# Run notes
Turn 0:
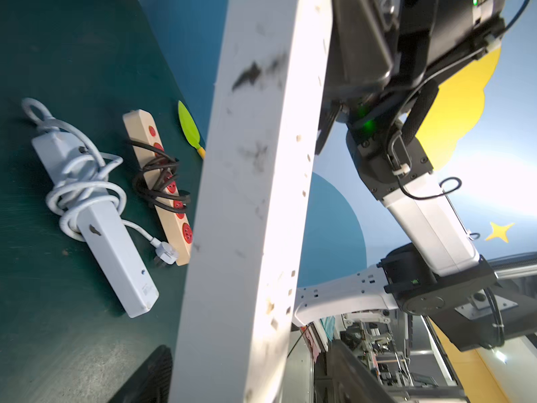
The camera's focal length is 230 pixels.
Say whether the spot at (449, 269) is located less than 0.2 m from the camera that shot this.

nope

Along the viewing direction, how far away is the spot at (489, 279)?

0.328 m, roughly.

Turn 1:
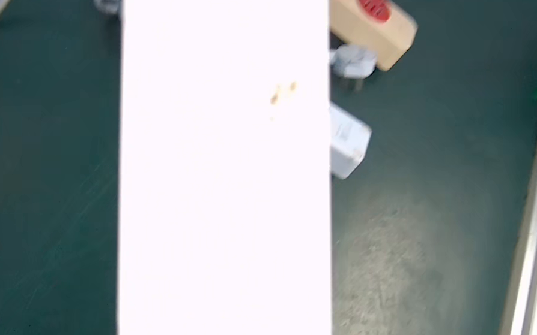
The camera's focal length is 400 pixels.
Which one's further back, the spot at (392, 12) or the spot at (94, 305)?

My answer is the spot at (392, 12).

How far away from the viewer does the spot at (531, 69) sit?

Maybe 0.468 m.

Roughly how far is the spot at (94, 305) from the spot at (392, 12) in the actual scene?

It comes to 0.360 m.

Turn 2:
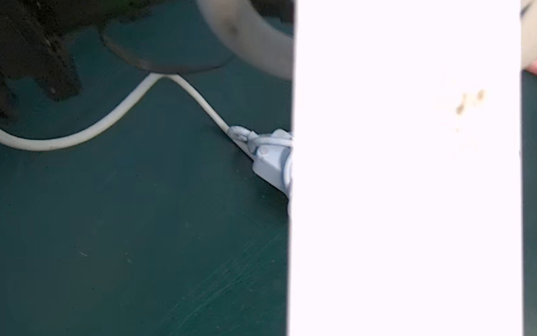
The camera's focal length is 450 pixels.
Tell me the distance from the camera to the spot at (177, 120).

The camera is 0.517 m from the spot at (177, 120).

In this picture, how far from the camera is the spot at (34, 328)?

It's roughly 0.424 m from the lens.

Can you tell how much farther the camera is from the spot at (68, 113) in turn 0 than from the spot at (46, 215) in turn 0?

Close to 0.059 m.

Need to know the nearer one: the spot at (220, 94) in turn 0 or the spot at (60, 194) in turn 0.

The spot at (220, 94) in turn 0 sits closer.

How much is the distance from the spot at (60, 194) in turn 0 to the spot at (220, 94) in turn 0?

Roughly 0.259 m.

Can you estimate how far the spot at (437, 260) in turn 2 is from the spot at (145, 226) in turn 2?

Approximately 0.432 m.

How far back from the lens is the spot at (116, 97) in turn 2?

Approximately 0.530 m.

